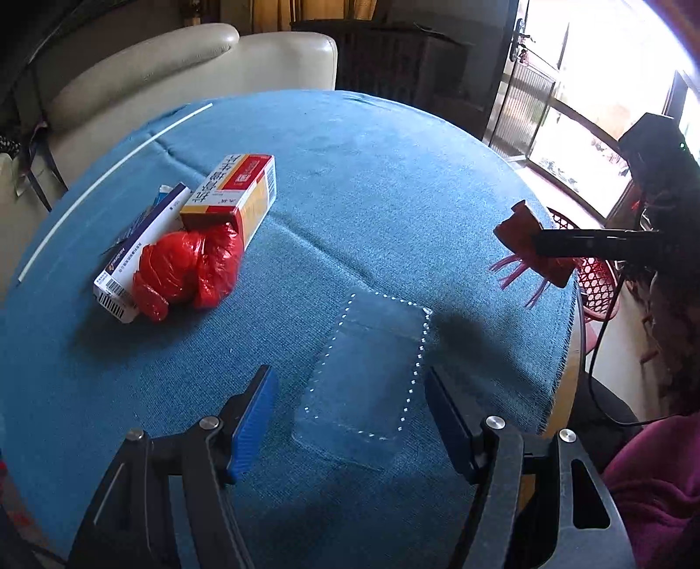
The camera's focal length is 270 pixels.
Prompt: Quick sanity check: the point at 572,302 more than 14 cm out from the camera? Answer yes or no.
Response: Yes.

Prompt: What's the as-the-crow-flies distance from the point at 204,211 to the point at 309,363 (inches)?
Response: 4.8 in.

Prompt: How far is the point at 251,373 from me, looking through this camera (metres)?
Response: 0.146 m.

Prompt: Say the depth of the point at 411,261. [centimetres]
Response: 20.3 cm.

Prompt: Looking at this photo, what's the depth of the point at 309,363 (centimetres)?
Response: 15.3 cm.

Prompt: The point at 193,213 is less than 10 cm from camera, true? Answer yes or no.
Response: No.

